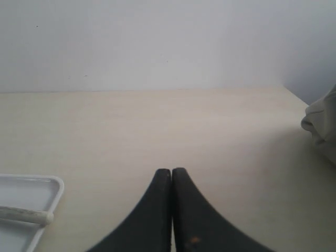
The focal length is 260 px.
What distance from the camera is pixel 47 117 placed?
1.853 feet

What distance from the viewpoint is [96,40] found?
630mm

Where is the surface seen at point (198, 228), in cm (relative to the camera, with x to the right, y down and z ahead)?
(0.8, 3.1, 7.1)

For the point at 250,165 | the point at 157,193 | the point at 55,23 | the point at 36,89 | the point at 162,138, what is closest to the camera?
the point at 157,193

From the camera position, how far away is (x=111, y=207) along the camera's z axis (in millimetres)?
353

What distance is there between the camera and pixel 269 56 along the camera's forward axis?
701 mm

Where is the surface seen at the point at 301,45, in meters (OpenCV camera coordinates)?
(0.356, -0.189, 0.693)

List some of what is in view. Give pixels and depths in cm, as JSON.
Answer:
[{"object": "tray", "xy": [53, 184], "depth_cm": 38.4}]

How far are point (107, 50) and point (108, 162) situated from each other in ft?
1.06

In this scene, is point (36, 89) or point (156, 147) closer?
point (156, 147)

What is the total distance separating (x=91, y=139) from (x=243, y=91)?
0.43m

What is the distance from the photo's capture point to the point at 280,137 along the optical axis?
1.695 feet

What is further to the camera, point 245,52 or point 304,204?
point 245,52

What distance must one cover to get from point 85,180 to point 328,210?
1.150 feet

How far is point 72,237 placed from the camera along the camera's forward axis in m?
0.31

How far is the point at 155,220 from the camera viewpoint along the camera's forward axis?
76mm

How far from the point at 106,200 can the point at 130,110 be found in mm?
275

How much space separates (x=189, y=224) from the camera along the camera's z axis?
2.91 inches
